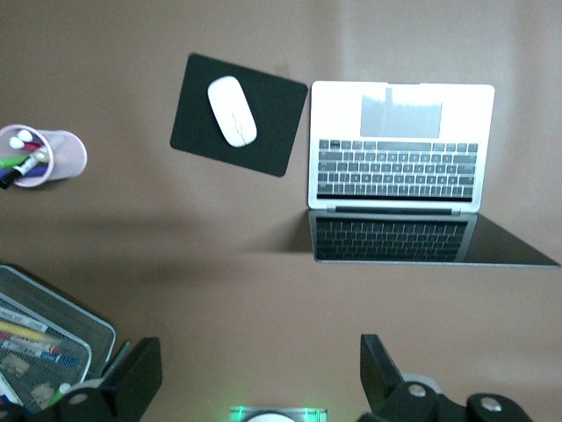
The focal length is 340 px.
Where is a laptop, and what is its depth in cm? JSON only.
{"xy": [397, 162], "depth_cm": 58.1}
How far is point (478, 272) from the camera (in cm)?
62.2
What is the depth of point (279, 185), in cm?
59.9
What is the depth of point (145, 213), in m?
0.61
